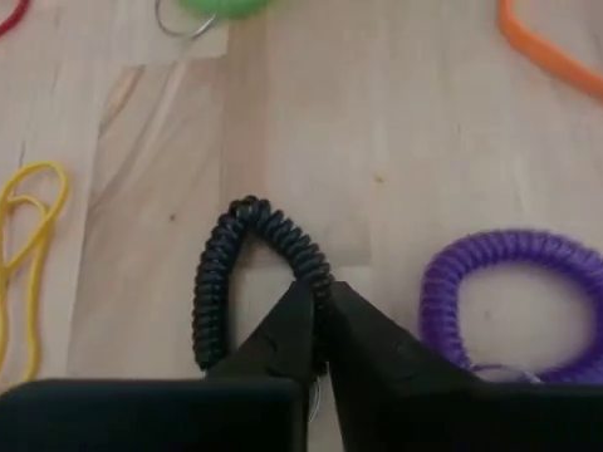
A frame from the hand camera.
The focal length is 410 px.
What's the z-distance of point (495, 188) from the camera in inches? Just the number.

4.7

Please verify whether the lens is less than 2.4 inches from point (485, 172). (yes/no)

No.

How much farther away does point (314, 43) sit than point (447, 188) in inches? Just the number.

0.8

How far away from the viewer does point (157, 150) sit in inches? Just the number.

5.4

